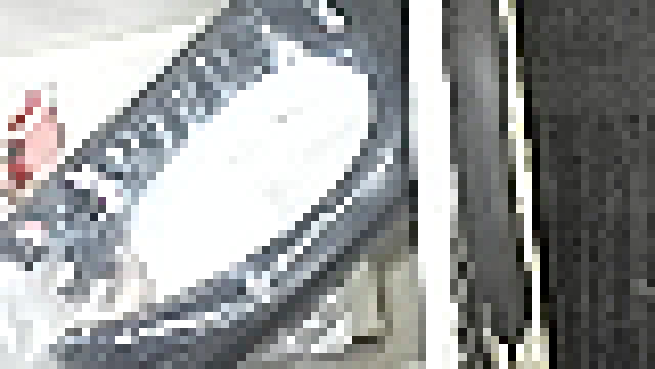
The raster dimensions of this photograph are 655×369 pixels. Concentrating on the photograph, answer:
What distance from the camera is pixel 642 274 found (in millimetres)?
349

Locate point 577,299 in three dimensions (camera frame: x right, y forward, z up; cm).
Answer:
(12.7, 35.9, -5.8)

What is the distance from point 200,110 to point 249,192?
0.169 ft

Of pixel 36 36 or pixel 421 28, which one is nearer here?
pixel 421 28

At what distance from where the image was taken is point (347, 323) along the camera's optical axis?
13.83 inches

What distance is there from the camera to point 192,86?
0.367m

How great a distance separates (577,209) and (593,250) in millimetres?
22

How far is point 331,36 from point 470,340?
6.96 inches

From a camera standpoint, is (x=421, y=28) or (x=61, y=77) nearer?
(x=421, y=28)

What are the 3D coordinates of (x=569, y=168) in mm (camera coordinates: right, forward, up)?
(129, 371, 9)

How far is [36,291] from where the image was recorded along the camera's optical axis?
0.386 metres

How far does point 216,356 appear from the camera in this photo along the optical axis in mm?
333

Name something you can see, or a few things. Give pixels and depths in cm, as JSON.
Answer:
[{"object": "wrapped package", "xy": [208, 209], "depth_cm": 36.8}]

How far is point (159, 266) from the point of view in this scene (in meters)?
0.372

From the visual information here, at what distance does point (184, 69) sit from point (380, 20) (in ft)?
0.345

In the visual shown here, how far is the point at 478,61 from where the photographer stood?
0.195 m

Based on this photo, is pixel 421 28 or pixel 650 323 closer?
pixel 421 28

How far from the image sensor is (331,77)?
13.92 inches
